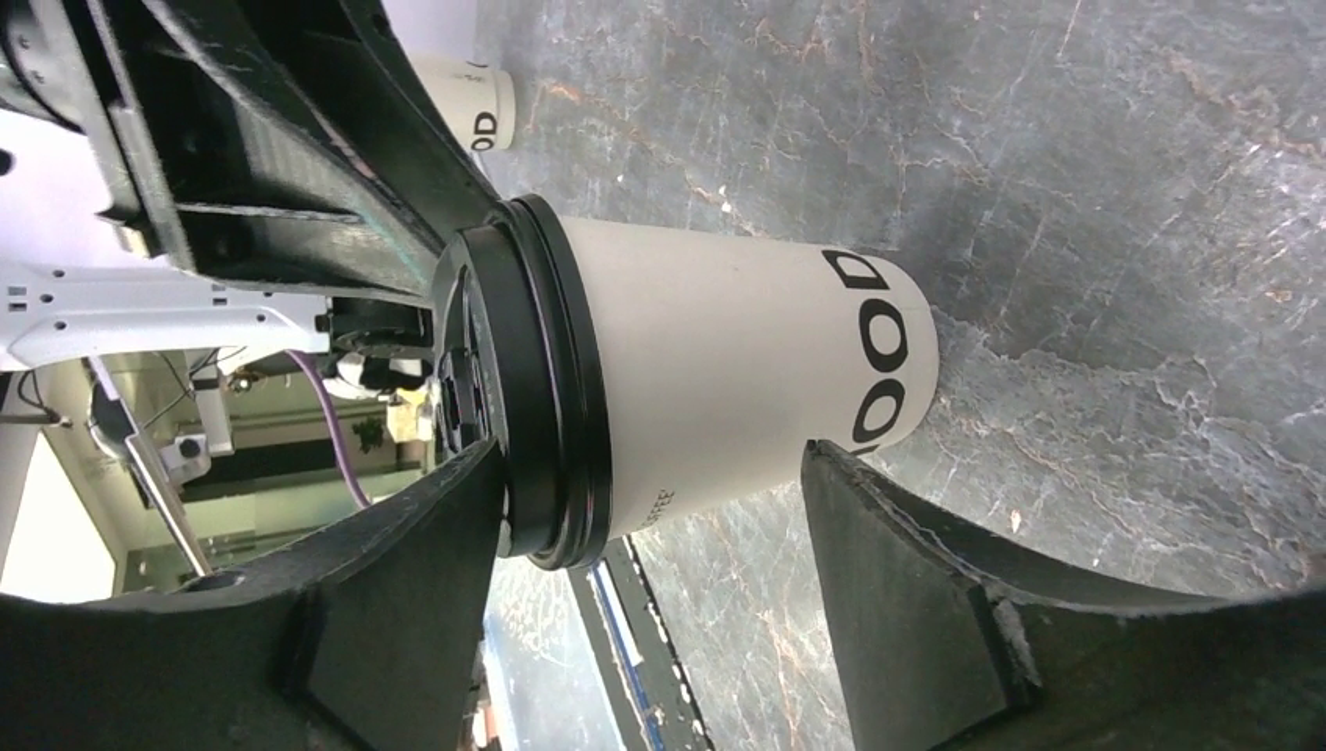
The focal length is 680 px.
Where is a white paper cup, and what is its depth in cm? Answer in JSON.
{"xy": [660, 351], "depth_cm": 13.8}
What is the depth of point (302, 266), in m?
0.20
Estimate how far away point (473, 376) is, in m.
0.15
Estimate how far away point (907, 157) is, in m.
0.19
